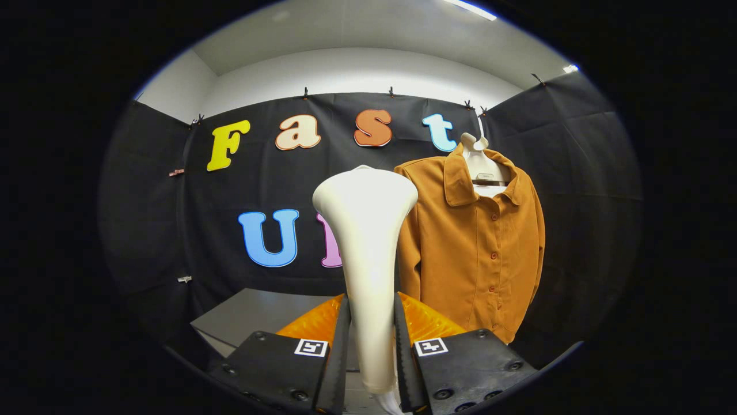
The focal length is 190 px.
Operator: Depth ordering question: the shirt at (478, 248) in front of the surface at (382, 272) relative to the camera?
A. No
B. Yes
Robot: A
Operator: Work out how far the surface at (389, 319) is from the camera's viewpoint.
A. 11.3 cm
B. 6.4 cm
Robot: A
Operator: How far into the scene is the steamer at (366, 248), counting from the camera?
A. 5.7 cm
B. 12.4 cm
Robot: B
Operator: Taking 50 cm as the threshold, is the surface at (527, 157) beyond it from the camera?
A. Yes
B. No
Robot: A
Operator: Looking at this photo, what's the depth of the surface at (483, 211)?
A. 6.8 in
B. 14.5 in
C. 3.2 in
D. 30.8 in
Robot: B
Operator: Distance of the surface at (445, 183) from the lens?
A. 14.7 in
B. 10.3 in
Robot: A
